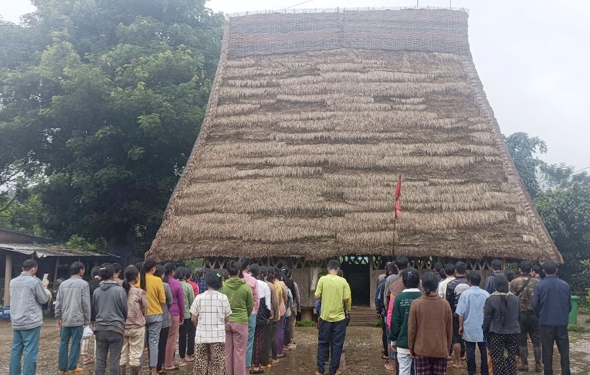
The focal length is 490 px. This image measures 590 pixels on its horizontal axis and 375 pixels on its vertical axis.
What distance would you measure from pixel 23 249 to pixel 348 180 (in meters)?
9.54

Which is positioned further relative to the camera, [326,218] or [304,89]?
[304,89]

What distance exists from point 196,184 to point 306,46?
589cm

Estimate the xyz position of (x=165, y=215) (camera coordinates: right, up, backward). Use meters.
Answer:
(-3.05, -0.67, -11.62)

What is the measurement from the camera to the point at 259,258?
37.3 feet

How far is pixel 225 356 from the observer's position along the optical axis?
5672 mm

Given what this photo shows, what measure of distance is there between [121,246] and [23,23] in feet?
29.3

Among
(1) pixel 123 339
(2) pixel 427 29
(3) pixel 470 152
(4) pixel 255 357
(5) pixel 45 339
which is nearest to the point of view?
(1) pixel 123 339

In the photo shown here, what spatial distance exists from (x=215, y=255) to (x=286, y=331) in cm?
294

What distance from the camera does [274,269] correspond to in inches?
311

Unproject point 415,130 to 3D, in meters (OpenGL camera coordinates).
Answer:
(3.17, 1.50, -12.90)

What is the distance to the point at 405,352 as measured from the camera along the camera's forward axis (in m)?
5.22

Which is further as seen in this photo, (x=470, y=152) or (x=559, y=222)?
(x=559, y=222)

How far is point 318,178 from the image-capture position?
12141mm

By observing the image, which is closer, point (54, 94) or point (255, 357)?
point (255, 357)

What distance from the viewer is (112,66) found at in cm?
1645

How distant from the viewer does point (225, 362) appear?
18.7ft

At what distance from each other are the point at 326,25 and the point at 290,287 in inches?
380

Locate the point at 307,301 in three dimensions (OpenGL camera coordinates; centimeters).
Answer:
(30, -279, -1205)

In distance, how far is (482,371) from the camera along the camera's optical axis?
6.57 meters

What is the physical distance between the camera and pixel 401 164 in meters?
12.2

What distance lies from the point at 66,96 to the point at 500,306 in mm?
14030

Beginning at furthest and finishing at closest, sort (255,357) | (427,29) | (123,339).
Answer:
(427,29) → (255,357) → (123,339)
